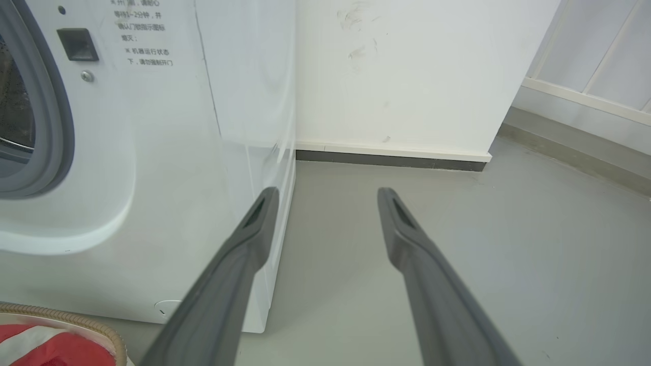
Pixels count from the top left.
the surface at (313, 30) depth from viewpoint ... 27 in
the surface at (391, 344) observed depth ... 18 in
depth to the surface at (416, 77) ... 29 in
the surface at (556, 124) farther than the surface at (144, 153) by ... 38 in
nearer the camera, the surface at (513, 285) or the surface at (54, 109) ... the surface at (54, 109)
